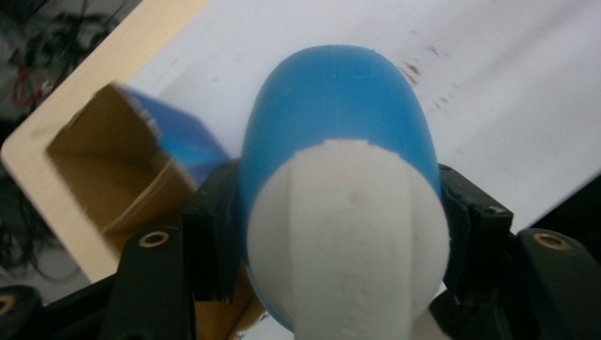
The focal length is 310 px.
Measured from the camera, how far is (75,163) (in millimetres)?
313

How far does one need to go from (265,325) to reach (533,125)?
428 mm

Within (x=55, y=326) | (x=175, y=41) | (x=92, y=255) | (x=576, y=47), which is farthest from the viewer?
(x=92, y=255)

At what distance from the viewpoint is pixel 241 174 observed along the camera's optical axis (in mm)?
90

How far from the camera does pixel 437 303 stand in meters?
0.487

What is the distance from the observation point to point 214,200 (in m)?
0.079

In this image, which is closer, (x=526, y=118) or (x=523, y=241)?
(x=523, y=241)

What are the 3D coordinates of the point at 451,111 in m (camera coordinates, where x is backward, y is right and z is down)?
(-0.385, 0.189, -0.074)

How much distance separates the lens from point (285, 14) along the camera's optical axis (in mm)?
418

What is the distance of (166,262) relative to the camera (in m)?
0.064

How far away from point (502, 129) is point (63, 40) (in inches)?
61.55

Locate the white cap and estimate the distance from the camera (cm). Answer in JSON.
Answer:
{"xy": [347, 234], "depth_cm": 5.8}

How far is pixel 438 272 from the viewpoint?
6.9 cm

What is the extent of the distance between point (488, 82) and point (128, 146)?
447 mm

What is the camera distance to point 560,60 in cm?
36.7

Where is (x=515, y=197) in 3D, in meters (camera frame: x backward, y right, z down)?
(-0.373, 0.262, 0.033)

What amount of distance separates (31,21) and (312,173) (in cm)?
173.2

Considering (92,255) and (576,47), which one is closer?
(576,47)
